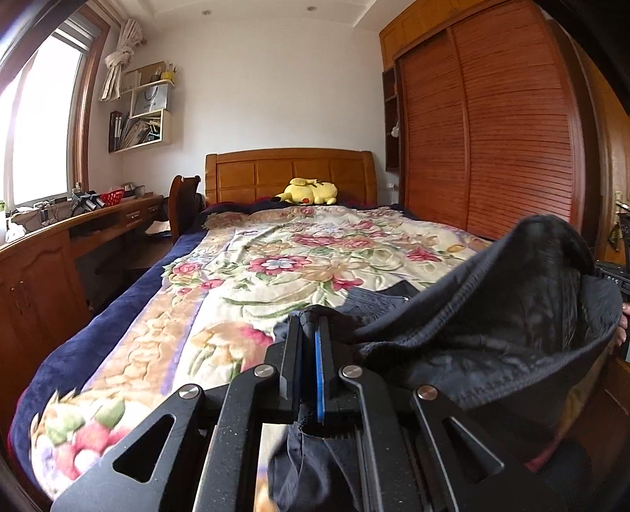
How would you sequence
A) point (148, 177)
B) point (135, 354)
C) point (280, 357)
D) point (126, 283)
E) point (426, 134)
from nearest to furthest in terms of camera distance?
point (280, 357) < point (135, 354) < point (126, 283) < point (426, 134) < point (148, 177)

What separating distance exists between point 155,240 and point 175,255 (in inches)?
23.84

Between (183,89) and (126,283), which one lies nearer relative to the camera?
(126,283)

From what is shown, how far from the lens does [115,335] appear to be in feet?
1.22

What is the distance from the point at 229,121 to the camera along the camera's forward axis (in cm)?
158.3

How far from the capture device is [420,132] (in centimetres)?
132.2

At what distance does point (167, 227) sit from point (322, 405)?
1.59 m

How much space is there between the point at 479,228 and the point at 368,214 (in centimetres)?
78.9

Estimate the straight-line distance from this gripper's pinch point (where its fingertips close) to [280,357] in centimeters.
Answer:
4.2

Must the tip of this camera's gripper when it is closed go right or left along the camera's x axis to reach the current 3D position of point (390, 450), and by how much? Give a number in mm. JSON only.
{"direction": "right", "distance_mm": 20}

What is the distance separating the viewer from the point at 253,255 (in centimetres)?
87.0

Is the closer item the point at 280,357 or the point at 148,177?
the point at 280,357

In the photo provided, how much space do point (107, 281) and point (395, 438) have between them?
4.819 feet

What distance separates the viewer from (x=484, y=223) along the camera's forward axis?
97.0 cm

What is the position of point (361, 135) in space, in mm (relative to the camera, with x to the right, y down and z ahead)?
(444, -1085, 1784)

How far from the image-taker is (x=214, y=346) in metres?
0.39

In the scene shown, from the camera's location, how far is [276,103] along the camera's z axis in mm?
1587

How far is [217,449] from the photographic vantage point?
0.04m

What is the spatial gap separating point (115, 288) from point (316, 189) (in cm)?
147.1

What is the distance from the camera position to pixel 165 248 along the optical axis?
1.18 metres

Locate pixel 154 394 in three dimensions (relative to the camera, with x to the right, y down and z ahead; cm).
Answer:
(-22.4, 18.7, 26.5)

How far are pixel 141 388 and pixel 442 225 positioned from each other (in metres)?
1.25

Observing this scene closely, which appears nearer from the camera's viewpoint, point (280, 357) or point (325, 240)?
point (280, 357)

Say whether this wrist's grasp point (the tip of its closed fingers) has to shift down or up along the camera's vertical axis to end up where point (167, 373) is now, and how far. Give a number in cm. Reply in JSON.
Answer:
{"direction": "down", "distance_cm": 13.6}

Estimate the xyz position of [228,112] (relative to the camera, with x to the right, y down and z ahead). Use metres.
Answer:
(-0.620, -1.199, 1.550)

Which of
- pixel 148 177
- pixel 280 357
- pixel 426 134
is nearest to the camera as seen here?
pixel 280 357

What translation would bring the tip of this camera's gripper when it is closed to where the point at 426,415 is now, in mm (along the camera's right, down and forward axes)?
(34, 7, -77)
